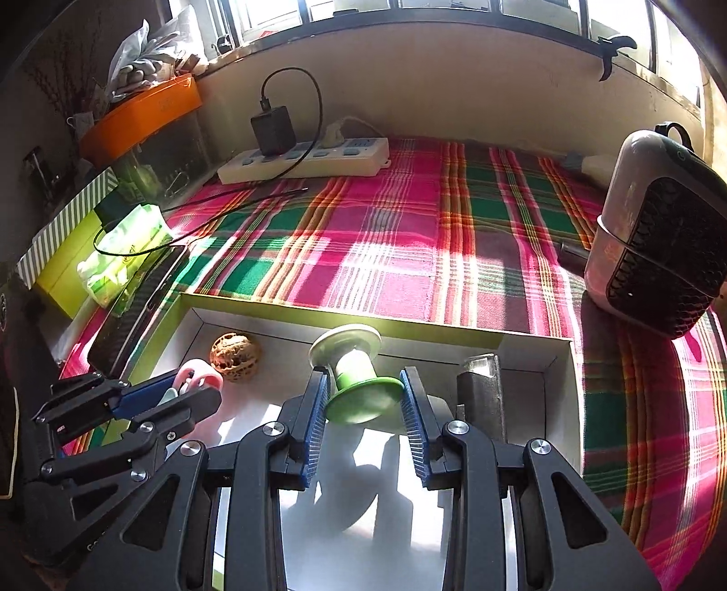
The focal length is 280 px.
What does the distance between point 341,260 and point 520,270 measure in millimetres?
138

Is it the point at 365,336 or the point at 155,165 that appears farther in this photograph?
the point at 155,165

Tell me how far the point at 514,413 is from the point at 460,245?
0.136m

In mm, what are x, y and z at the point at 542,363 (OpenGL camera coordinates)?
(98, -32, -127)

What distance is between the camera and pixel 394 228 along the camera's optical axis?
9.14 inches

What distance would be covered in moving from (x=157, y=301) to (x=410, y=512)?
27.0 cm

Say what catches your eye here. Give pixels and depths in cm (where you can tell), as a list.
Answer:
- green spool [359, 378]: 10.7 cm
- orange tray [141, 118]
- small heater [659, 232]
- dark lighter [482, 391]: 11.1 cm

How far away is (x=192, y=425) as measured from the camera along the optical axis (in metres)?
0.110

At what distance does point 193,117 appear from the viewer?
0.371 meters

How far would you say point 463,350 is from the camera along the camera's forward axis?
5.33 inches

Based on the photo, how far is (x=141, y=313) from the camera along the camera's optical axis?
20.1 cm

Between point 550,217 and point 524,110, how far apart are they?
20.6 cm

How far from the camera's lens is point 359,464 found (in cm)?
12.2

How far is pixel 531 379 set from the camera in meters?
0.132

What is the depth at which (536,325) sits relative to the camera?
15.5 centimetres

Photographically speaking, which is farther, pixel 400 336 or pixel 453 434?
pixel 400 336

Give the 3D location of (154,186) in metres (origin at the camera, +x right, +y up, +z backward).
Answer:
(-0.361, 0.207, -0.355)

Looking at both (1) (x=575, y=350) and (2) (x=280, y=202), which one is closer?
(1) (x=575, y=350)
